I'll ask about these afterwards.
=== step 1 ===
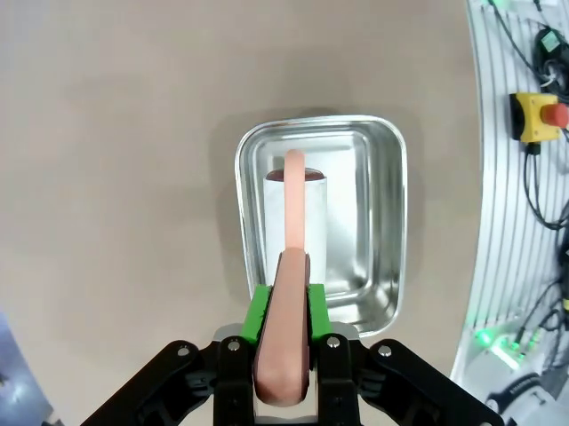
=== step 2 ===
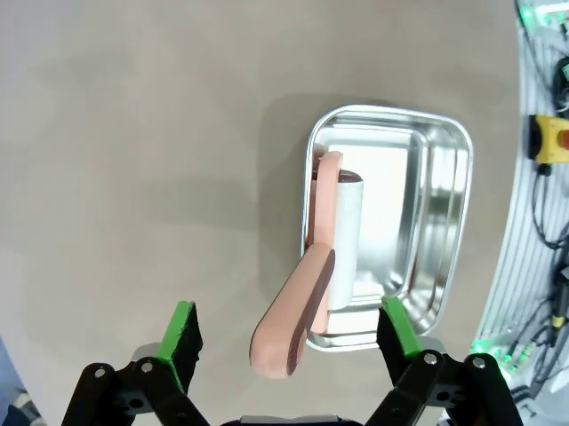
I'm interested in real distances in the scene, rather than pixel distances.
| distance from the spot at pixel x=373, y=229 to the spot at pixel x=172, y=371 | 22 centimeters. |
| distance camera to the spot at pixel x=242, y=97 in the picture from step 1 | 26 centimeters. |
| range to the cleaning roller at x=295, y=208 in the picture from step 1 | 17 centimeters. |
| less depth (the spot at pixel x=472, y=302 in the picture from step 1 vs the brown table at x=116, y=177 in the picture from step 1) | The brown table at x=116, y=177 in the picture from step 1. |
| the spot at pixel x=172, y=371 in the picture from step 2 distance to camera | 9 centimeters. |
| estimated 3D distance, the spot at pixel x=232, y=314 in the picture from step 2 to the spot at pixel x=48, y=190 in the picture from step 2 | 20 centimeters. |
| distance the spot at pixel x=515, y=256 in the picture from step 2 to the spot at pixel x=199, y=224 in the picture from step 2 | 56 centimeters. |
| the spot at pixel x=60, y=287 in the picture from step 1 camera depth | 29 centimeters. |
